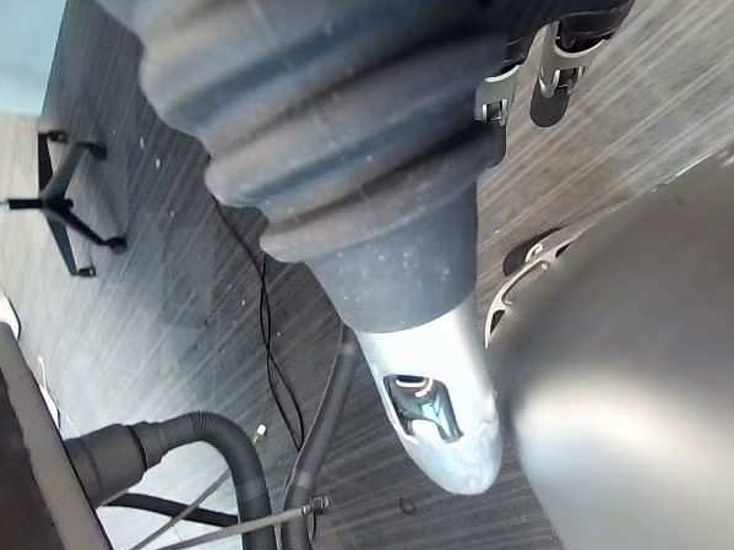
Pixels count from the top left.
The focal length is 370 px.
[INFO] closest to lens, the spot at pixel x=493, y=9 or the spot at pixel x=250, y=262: spot at pixel x=493, y=9
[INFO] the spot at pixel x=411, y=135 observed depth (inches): 2.5
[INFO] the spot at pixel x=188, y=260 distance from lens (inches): 38.2
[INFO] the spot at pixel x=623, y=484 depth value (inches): 4.4
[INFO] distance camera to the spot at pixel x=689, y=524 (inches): 3.9
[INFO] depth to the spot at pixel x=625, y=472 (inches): 4.4
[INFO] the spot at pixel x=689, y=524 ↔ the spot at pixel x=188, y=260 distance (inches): 40.9
